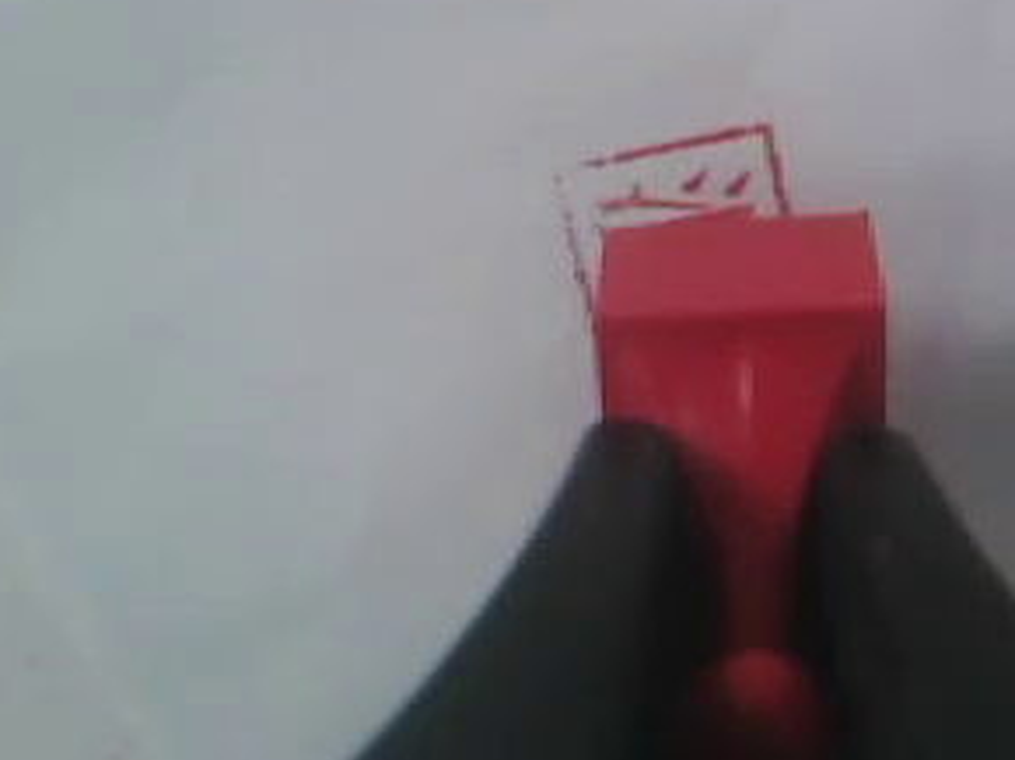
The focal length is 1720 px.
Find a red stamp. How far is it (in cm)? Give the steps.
Location: (726, 169)
Opposite edges: (568, 241), (780, 170)
Size in the image = sqrt((780 - 568)^2 + (241 - 170)^2) = 224 px
Real size ≈ 2.0 cm
Depth = focal length * real size / size in the image = 1720 * 2.0 / 224 = 15.4 cm
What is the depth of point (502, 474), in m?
0.16
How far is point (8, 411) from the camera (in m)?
0.15
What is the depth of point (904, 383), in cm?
15.8
